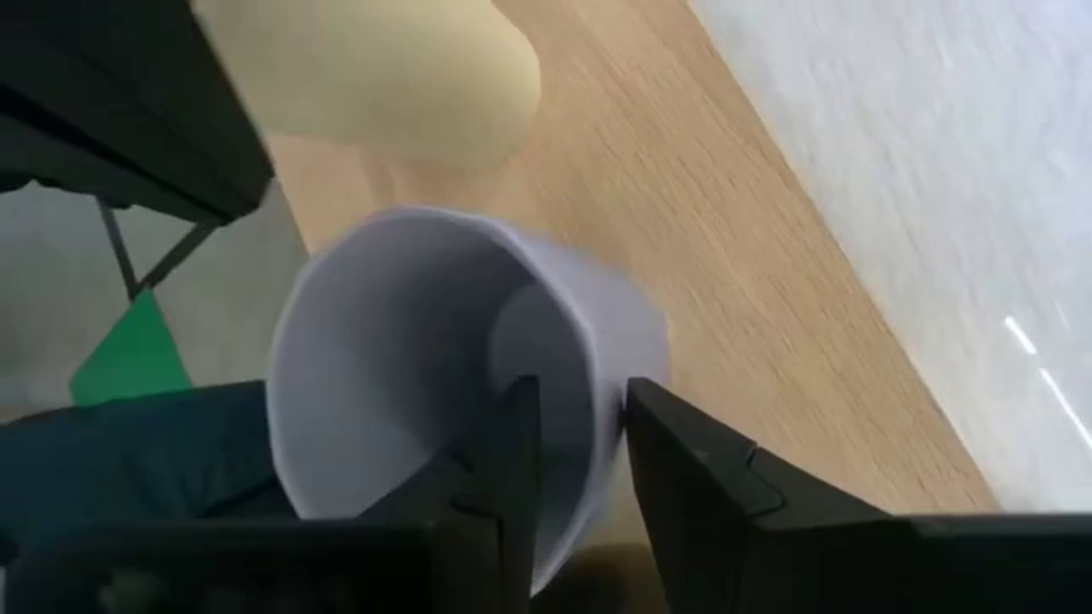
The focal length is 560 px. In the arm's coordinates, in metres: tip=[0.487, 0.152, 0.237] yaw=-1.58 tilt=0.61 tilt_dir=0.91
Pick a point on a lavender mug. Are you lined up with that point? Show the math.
Lavender mug: pixel (410, 341)
Going straight down, the gripper lands at: (599, 401)
Offset right in the image: about -0.069 m
Offset up in the image: about 0.008 m
Image right, in the arm's axes = (cos(yaw), sin(yaw)) = (cos(-1.58), sin(-1.58)) = (-0.009, -1.000)
Image up, in the arm's axes = (-sin(yaw), cos(yaw)) = (1.000, -0.009)
Move = offset right * image right + offset up * image up = -0.069 * (-0.009, -1.000) + 0.008 * (1.000, -0.009) = (0.009, 0.069) m
Target = tip + move = (0.487, 0.152) + (0.009, 0.069) = (0.496, 0.221) m
Distance to move = sqrt(0.009^2 + 0.069^2) = 0.070 m
Lined up (within 0.02 m)? 0.070 >= 0.02, so no
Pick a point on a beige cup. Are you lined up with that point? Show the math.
Beige cup: pixel (384, 77)
Going straight down, the gripper lands at: (599, 401)
Offset right in the image: about -0.059 m
Offset up in the image: about 0.076 m
Image right, in the arm's axes = (cos(yaw), sin(yaw)) = (cos(-1.58), sin(-1.58)) = (-0.009, -1.000)
Image up, in the arm's axes = (-sin(yaw), cos(yaw)) = (1.000, -0.009)
Move = offset right * image right + offset up * image up = -0.059 * (-0.009, -1.000) + 0.076 * (1.000, -0.009) = (0.077, 0.058) m
Target = tip + move = (0.487, 0.152) + (0.077, 0.058) = (0.564, 0.210) m
Distance to move = sqrt(0.077^2 + 0.058^2) = 0.096 m
Lined up (within 0.02 m)? 0.096 >= 0.02, so no
